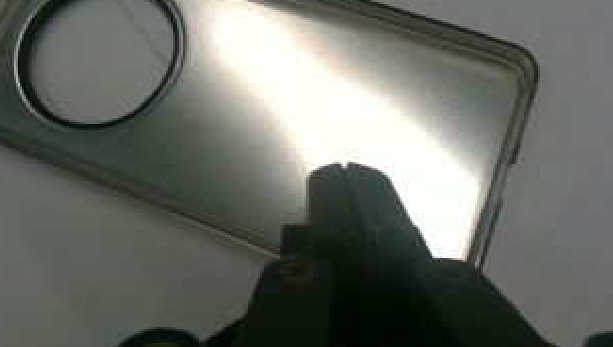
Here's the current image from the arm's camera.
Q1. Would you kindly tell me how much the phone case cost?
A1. Sorry, the photo can't show that.

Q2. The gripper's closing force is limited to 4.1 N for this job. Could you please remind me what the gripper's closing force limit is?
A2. The closing force limit is 4.1 N.

Q3. The smoky translucent phone case @ 281,90 is how far from the camera in cm? Answer in a sentence.
A3. I'd say 13.8 cm.

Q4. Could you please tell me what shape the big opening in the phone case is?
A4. The big opening in the phone case is round.

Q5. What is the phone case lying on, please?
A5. A plain pale surface.

